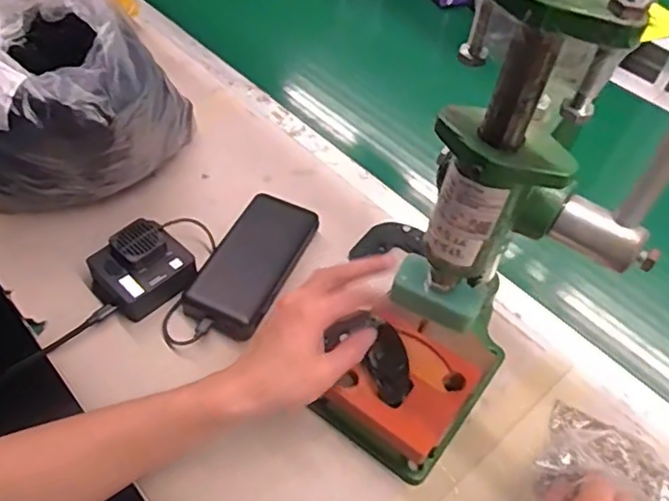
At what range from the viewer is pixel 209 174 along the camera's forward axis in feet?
2.22

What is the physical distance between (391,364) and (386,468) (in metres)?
0.08

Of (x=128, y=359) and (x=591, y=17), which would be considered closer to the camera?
(x=591, y=17)

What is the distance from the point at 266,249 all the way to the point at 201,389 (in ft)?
0.60

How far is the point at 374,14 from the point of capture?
110.7cm

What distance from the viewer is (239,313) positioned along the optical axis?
0.54 metres

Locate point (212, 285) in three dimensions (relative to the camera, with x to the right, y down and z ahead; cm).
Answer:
(-11.3, 3.3, 55.8)

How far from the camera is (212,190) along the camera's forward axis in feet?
2.20

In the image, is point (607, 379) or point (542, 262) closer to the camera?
point (607, 379)

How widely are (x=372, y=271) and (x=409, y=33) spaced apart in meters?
0.72

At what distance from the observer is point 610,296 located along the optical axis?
0.65 meters

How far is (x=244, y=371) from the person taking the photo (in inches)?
17.51

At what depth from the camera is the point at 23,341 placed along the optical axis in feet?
3.34

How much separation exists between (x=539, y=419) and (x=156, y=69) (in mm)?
497

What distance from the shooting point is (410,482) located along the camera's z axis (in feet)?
1.59

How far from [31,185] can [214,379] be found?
0.28 meters

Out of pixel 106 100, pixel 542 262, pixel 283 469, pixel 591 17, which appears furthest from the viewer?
pixel 542 262

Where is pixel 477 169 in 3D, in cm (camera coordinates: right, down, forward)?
(7.3, -4.1, 31.6)

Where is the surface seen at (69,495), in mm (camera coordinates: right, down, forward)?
(-185, 171, 414)

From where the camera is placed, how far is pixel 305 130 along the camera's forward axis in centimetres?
73.5

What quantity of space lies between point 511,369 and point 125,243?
0.37m

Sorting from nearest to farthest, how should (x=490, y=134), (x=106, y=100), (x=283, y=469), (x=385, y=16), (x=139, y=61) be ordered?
(x=490, y=134) < (x=283, y=469) < (x=106, y=100) < (x=139, y=61) < (x=385, y=16)

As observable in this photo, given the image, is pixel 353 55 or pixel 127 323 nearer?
pixel 127 323
